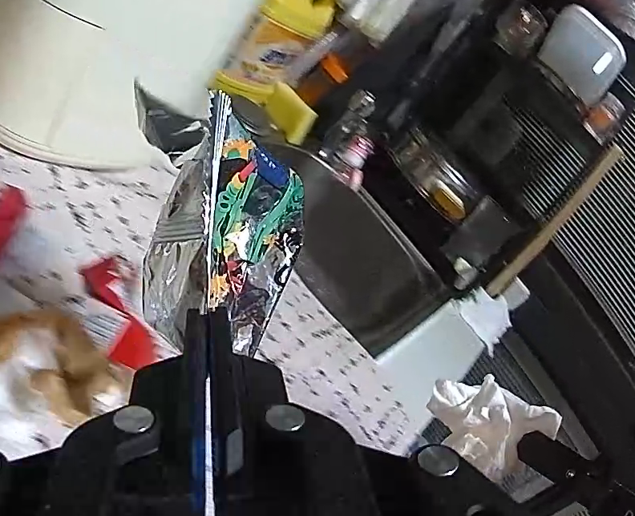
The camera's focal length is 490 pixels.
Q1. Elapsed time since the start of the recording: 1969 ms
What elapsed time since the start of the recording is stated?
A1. 1969 ms

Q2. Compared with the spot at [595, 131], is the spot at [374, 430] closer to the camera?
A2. Yep

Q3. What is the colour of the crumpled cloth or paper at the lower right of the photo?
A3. The crumpled item at the lower right is white.

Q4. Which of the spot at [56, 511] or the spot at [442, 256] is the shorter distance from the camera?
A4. spot at [56, 511]

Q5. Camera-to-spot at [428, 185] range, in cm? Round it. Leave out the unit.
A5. 77

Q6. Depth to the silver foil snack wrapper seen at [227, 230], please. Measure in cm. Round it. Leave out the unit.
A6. 14

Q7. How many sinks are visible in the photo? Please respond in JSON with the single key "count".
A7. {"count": 1}

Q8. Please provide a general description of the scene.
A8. The photo shows a cluttered kitchen area seen at a tilt, with a black gripper holding a shiny, colourful wrapper above a speckled surface. A metal basin lies beyond it, surrounded by containers, a yellow sponge and other household items. Red and brown items rest at the left, and a crumpled white item lies at the lower right.

